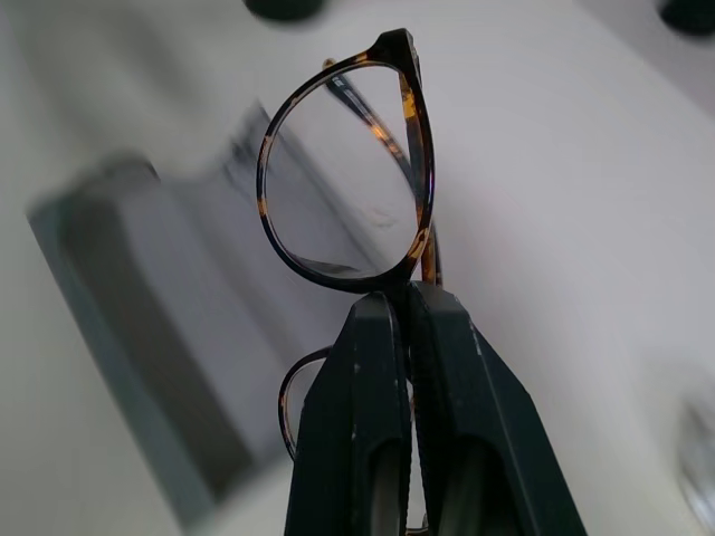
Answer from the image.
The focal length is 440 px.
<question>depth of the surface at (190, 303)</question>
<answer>20.2 cm.</answer>
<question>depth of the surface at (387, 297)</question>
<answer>9.6 cm.</answer>
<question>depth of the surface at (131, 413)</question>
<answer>17.5 cm.</answer>
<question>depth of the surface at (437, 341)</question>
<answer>7.0 cm.</answer>
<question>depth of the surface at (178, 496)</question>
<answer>16.5 cm.</answer>
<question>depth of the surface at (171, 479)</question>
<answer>16.8 cm.</answer>
